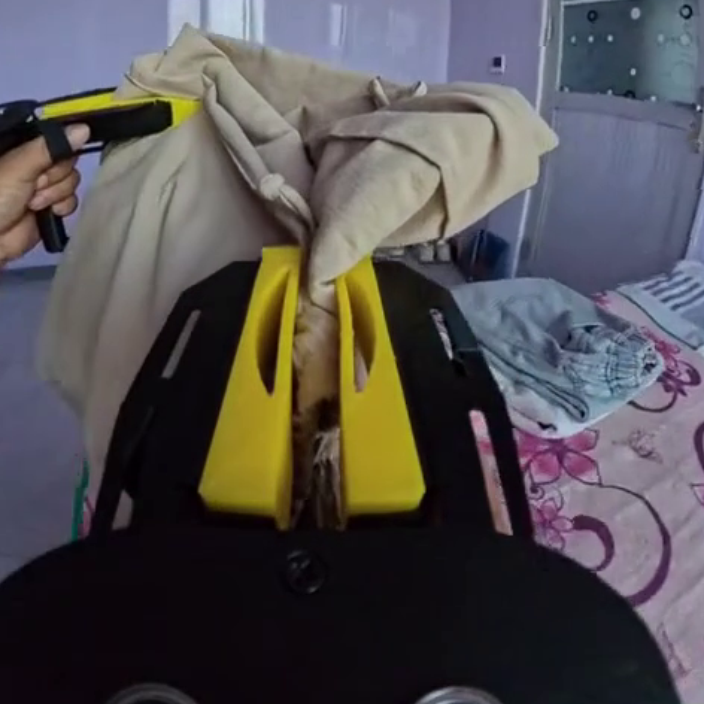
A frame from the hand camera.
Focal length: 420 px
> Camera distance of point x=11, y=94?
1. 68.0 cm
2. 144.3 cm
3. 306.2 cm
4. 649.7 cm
2
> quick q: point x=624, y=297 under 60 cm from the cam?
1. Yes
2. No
2
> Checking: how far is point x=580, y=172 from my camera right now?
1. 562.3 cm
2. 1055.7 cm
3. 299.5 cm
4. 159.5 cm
4
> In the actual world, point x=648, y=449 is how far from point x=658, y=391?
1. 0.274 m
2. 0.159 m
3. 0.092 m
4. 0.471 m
2
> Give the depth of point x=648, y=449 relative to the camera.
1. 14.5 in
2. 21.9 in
2
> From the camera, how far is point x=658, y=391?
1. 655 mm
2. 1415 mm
1
